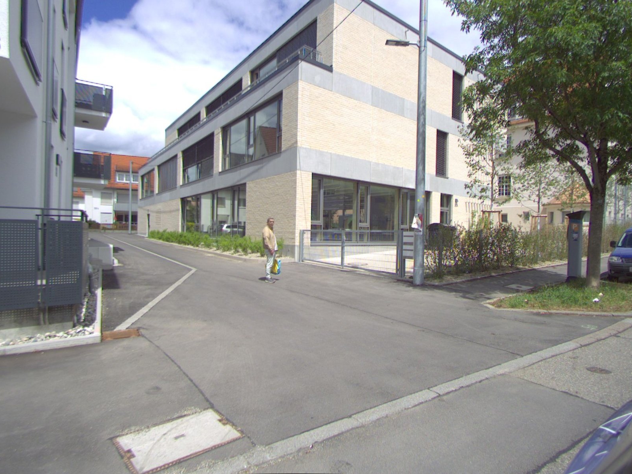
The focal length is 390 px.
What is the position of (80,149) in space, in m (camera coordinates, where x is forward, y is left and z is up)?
(16.54, 10.23, 3.69)

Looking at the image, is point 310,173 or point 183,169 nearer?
point 310,173

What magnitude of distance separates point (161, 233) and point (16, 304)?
26.0 metres

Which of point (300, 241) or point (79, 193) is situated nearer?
point (300, 241)

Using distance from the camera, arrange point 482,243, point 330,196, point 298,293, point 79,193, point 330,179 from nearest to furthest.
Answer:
1. point 298,293
2. point 482,243
3. point 330,179
4. point 330,196
5. point 79,193

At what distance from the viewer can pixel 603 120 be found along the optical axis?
8.38m

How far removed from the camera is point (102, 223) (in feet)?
164

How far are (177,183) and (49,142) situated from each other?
23.7 meters

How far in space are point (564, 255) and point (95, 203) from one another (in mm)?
54355

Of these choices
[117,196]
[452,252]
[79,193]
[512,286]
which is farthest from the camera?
[79,193]

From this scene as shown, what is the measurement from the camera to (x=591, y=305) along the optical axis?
7.73 m

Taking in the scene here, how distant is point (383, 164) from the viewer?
1949 centimetres

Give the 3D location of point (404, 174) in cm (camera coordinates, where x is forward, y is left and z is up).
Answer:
(2069, -461, 314)

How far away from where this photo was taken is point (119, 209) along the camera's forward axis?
2075 inches

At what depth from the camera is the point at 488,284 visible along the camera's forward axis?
10206mm

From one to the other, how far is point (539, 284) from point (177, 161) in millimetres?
27089

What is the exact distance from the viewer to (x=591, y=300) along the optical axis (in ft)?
26.1

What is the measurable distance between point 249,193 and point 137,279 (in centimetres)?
1002

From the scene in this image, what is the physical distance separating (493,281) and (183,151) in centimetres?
2579

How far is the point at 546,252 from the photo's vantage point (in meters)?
15.9

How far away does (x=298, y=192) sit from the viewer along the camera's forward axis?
15884 mm

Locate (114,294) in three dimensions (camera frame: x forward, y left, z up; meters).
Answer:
(8.01, 4.22, -1.15)

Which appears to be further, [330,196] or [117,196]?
[117,196]
